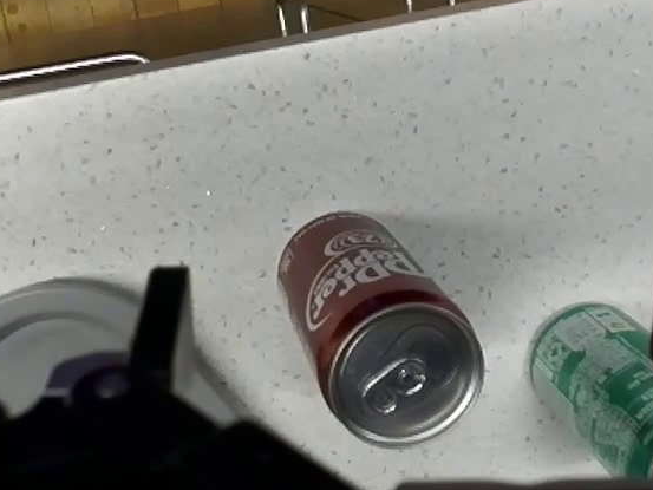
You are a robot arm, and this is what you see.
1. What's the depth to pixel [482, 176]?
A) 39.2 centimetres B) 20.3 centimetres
A)
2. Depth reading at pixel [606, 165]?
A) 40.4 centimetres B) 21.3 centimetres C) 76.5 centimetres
A)
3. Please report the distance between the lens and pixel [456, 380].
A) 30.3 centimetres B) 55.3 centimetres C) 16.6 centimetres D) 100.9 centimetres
A)
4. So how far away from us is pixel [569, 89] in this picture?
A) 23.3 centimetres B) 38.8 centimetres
B)
